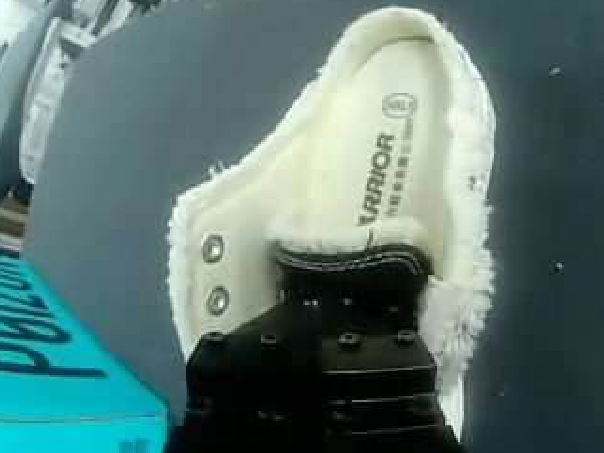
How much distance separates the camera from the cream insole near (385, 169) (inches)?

6in or so.

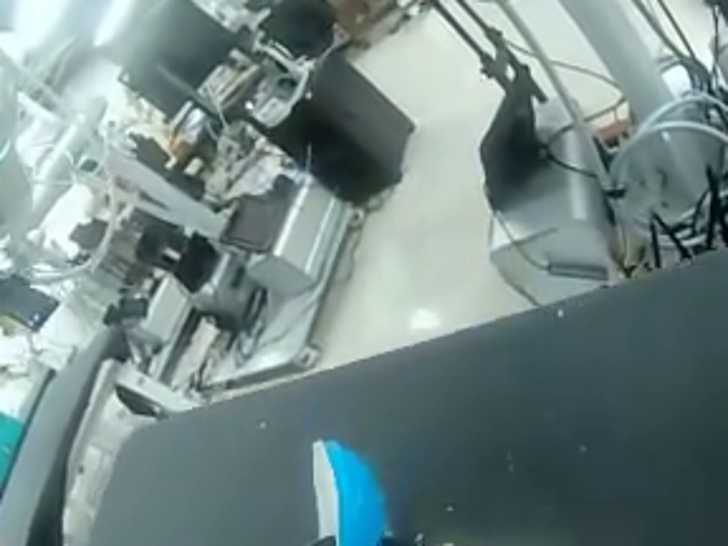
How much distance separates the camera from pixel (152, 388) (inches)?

49in or so.

